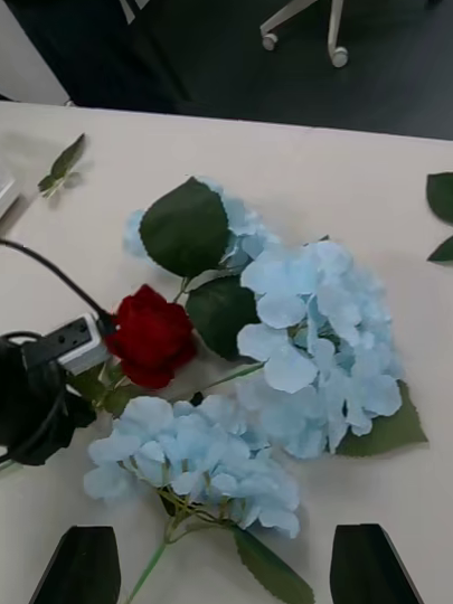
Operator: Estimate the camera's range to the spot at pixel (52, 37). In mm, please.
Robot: 1178 millimeters
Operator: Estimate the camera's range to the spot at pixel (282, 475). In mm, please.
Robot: 341 millimeters
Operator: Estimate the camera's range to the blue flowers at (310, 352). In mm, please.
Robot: 307 millimeters
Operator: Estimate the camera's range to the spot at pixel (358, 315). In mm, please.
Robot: 330 millimeters
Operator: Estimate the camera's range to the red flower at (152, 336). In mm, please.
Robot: 395 millimeters
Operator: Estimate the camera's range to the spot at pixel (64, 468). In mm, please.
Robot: 450 millimeters
